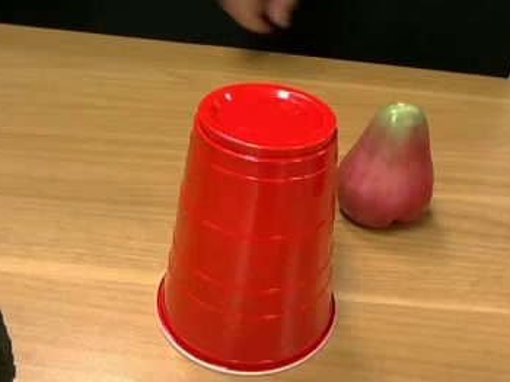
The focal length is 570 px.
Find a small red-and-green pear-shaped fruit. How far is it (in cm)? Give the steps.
Position in the image: (386, 166)
Endpoints: (386, 105), (386, 226)
Span in the image = 226 - 105 = 121 px
Actual span ~ 7.6 cm
Distance from the camera = focal length * actual span / span in the image = 570 * 7.6 / 121 = 35.8 cm
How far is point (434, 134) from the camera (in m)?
0.489
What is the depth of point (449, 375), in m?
0.276
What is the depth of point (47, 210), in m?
0.348
